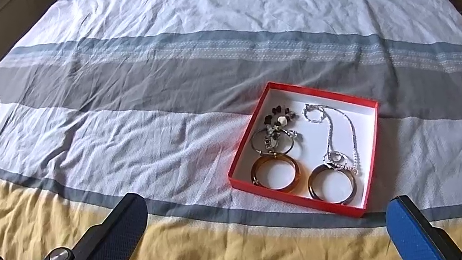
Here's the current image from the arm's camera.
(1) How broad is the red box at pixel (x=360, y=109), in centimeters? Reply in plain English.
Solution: Edge to edge, the red box at pixel (x=360, y=109) spans 22.0 centimeters.
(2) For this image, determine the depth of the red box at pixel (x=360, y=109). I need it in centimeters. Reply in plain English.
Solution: The estimated depth of the red box at pixel (x=360, y=109) from the camera is 48.8 centimeters.
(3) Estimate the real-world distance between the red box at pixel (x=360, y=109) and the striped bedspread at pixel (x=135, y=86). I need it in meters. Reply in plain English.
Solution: The 3D distance between the red box at pixel (x=360, y=109) and the striped bedspread at pixel (x=135, y=86) comes to 0.458 meters.
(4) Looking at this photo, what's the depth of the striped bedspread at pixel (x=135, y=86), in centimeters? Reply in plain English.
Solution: The depth of the striped bedspread at pixel (x=135, y=86) is 55.5 centimeters.
